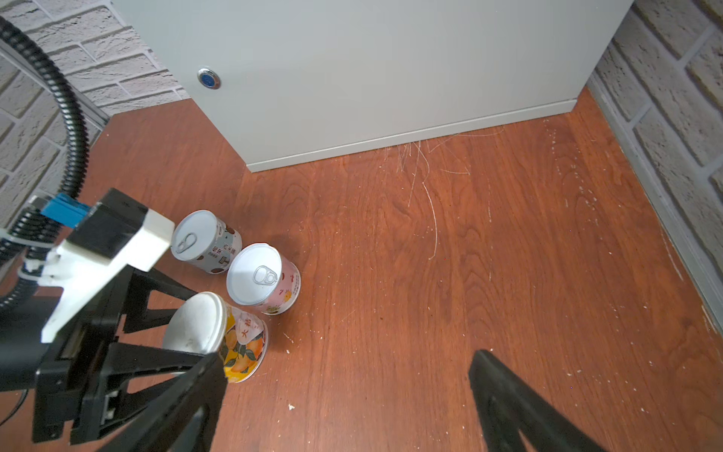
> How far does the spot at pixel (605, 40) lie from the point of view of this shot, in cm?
29.7 centimetres
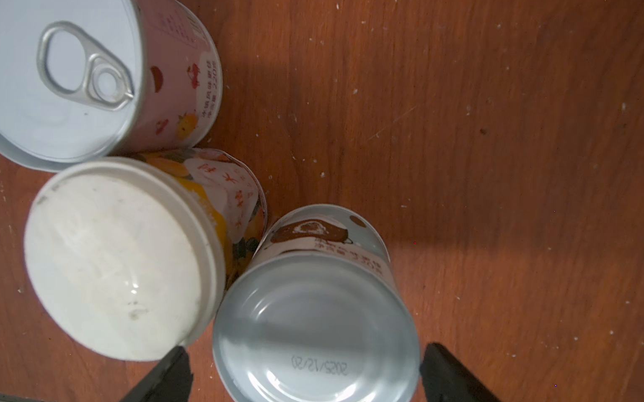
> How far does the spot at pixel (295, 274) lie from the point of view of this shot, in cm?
9.3 centimetres
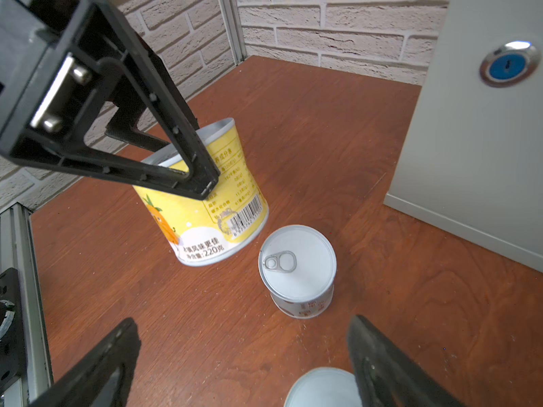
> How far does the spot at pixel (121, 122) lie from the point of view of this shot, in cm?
15.5 centimetres
